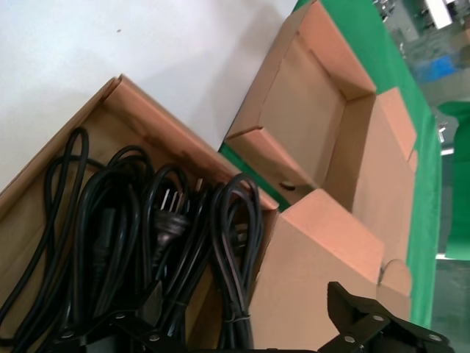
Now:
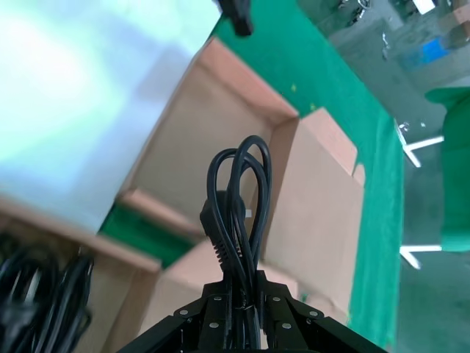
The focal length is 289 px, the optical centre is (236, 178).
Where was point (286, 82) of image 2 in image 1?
hidden
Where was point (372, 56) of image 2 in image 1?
hidden
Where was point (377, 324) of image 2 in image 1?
[420, 308]
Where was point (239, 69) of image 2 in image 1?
[331, 35]
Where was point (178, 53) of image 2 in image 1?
[273, 12]
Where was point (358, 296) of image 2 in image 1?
hidden
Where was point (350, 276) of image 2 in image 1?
[406, 256]
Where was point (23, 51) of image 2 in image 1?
out of view
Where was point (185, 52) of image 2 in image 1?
[278, 12]
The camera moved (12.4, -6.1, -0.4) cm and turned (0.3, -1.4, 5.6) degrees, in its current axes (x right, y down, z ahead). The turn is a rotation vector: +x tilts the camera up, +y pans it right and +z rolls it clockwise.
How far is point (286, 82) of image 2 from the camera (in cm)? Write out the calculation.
Match in image 1: hidden, so can't triangulate
Depth by eye: about 55.7 cm
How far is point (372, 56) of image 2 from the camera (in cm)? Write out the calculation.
Match in image 1: hidden, so can't triangulate
Depth by eye: about 283.2 cm
